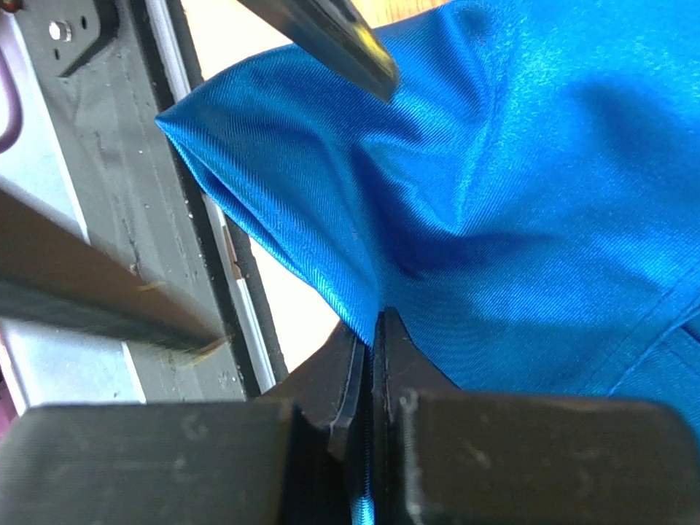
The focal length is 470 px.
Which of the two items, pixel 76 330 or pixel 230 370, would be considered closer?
pixel 76 330

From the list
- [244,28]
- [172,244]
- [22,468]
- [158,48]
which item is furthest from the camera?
[172,244]

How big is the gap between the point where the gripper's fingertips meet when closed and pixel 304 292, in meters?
0.056

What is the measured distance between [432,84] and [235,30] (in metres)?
0.097

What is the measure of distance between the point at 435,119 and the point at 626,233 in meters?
0.058

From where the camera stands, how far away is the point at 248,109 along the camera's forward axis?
11.6 cm

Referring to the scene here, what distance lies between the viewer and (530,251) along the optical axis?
12.9cm

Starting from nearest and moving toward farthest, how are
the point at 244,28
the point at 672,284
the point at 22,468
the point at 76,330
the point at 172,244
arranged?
the point at 22,468 < the point at 76,330 < the point at 672,284 < the point at 244,28 < the point at 172,244

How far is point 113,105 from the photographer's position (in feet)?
0.826

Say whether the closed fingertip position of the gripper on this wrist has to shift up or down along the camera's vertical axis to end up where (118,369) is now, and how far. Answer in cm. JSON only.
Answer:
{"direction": "down", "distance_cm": 6.2}

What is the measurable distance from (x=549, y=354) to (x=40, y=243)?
12.8cm

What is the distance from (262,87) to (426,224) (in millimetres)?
59

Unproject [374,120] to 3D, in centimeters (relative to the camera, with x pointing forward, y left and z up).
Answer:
(13.0, -0.7, 3.9)

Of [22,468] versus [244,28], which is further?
[244,28]

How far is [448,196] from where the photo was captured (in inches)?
5.32

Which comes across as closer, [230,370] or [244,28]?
[244,28]

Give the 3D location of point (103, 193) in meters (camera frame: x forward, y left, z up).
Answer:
(0.285, 0.147, 0.041)

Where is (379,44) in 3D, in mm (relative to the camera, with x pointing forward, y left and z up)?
(86, -6, 40)

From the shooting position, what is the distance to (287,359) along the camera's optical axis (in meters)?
0.220

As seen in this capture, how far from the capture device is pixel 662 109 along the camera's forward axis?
10.3 centimetres

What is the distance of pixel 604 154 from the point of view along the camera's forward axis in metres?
0.113

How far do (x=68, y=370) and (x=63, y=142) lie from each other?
0.765ft

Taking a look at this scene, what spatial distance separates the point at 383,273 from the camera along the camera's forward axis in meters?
0.142

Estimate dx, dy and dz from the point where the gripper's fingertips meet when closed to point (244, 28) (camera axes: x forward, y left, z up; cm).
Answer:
(3.0, 4.6, 10.5)

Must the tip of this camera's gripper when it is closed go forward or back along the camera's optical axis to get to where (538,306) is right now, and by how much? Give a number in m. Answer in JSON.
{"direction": "back", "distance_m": 0.018}

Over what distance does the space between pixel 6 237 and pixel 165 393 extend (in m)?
0.245

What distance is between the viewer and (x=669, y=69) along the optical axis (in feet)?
0.329
